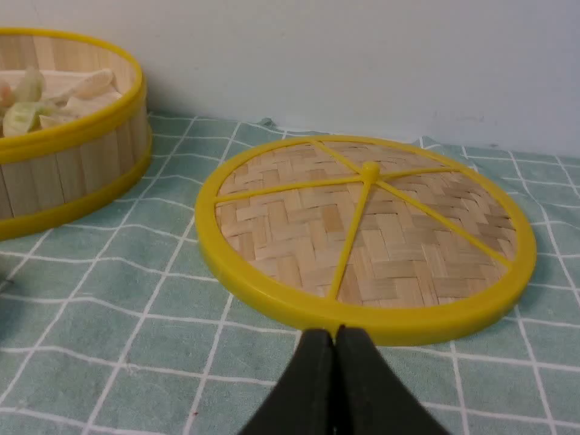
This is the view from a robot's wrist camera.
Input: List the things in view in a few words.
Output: Woven lid, steamer basket with pale items, checked cloth, gripper fingers, white wall.
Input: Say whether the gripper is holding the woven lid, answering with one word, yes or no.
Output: No
Input: please estimate depth for point (x=488, y=285)
Output: 35.0 centimeters
Input: The lid at pixel (x=365, y=241) — depth?
Output: 36.6 centimeters
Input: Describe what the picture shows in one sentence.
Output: A round woven lid with a yellow rim and knob lies on a grey-green checked cloth, with a yellow-rimmed steamer basket holding pale items to its left and dark gripper fingers at the bottom.
